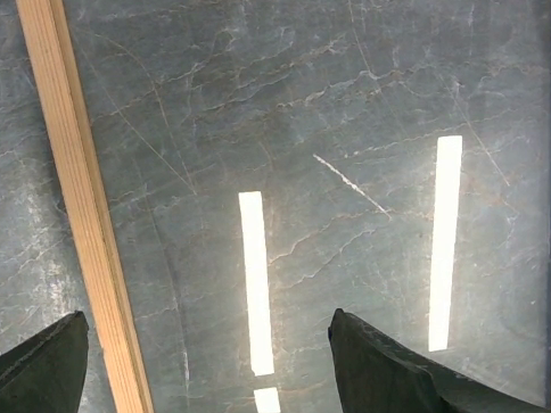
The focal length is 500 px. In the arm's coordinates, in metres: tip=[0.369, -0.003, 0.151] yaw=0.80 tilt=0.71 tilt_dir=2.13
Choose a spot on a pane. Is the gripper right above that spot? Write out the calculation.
Pane: pixel (284, 99)
Where the gripper would land: (162, 247)
Error right in the image: about 0.071 m
Error up in the image: about 0.084 m
Image right, in the arm's axes = (cos(yaw), sin(yaw)) = (cos(0.80), sin(0.80)) = (0.697, 0.717)
Image up, in the arm's axes = (-sin(yaw), cos(yaw)) = (-0.717, 0.697)
Move = error right * image right + error up * image up = 0.071 * (0.697, 0.717) + 0.084 * (-0.717, 0.697) = (-0.011, 0.109) m
Target = tip + move = (0.369, -0.003) + (-0.011, 0.109) = (0.358, 0.106) m
Length of the move = sqrt((-0.011)^2 + 0.109^2) = 0.110 m
Lined up (within 0.02 m)? 0.110 >= 0.02, so no
